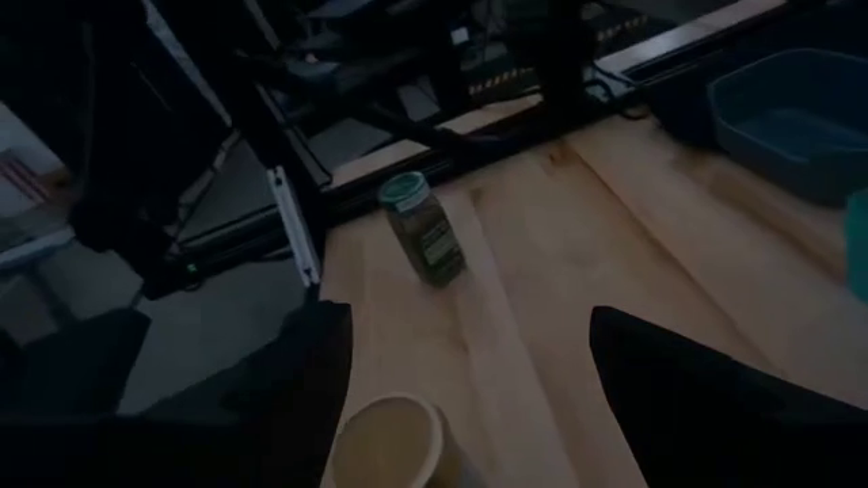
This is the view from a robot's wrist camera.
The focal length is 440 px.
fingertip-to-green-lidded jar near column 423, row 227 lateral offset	24mm to the left.
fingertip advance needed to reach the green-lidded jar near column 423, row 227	277mm.
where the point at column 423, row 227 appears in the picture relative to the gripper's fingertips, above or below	Above.
